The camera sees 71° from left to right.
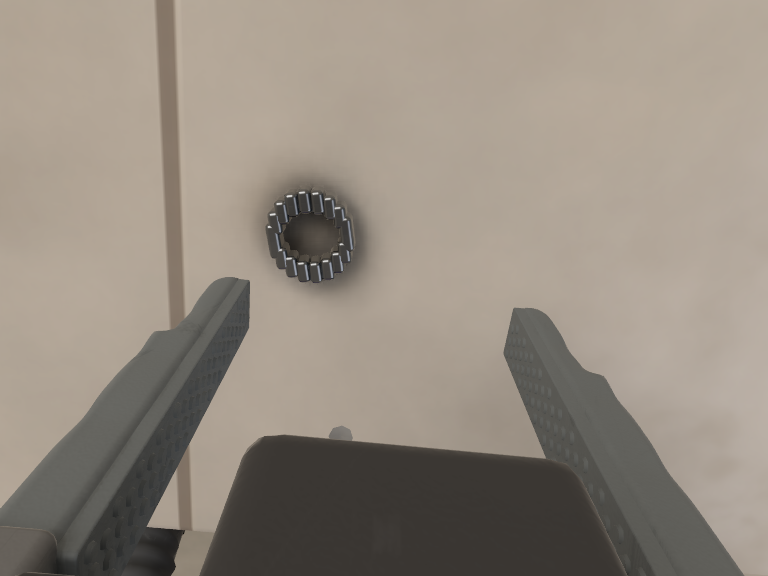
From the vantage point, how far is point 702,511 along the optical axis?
290mm

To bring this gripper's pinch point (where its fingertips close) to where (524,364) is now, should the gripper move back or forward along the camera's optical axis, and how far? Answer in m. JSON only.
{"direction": "back", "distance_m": 0.019}

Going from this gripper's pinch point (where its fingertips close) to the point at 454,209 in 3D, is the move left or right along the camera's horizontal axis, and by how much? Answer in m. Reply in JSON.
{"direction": "right", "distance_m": 0.031}

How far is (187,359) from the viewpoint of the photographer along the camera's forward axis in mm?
118

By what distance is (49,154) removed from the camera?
21.8 centimetres

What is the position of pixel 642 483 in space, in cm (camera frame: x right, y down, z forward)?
(4.6, 3.5, 9.6)

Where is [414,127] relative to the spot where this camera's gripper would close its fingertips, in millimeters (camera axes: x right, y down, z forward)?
(13, -73, 45)

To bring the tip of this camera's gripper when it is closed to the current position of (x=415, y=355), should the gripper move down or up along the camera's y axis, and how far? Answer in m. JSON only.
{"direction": "down", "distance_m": 0.023}

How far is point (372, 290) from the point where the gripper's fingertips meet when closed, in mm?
73

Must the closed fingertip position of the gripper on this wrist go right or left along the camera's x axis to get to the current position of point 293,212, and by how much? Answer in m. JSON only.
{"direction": "left", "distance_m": 0.034}

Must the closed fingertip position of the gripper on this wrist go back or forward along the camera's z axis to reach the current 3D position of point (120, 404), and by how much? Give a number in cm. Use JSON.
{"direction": "back", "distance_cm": 6.8}

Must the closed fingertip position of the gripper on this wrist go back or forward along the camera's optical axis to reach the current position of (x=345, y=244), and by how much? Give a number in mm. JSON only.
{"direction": "forward", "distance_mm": 48}

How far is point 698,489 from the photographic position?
0.932ft

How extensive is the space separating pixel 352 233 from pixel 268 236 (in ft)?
0.111

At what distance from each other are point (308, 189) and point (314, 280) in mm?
37

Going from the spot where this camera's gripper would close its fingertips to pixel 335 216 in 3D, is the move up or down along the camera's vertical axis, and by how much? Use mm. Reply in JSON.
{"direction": "up", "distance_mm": 38}

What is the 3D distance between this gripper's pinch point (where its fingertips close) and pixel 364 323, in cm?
7.9

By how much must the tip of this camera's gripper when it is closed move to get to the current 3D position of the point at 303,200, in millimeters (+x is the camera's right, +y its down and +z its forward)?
(-30, -43, 41)

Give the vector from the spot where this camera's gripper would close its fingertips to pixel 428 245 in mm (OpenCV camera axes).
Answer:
(20, -28, 64)

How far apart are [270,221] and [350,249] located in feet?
0.110
